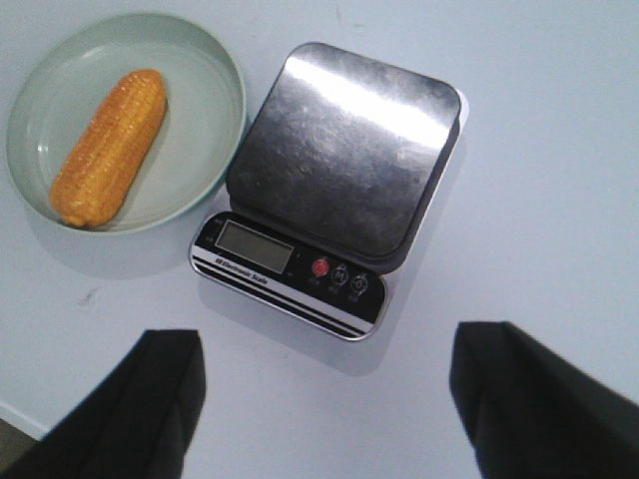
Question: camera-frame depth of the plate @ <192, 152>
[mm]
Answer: Looks like 399 mm.

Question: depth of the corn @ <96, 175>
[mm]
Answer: Looks like 359 mm.

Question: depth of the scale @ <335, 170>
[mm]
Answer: Looks like 346 mm.

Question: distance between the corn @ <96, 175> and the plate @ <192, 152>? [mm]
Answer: Looks like 75 mm.

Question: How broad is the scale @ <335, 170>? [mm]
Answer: Looks like 140 mm.

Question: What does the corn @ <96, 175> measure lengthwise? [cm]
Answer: 13.6 cm or so.

